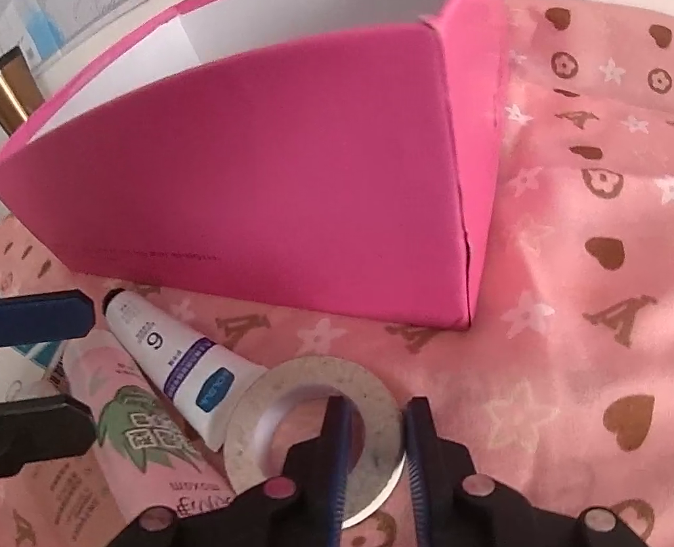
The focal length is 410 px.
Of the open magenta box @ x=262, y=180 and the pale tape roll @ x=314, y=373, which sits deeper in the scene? pale tape roll
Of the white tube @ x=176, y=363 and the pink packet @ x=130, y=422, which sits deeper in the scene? white tube
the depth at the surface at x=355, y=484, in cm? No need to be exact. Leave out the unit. 11
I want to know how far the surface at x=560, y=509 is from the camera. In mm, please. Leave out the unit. 86
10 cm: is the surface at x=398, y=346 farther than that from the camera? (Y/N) Y
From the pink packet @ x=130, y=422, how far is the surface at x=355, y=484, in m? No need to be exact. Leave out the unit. 0.08
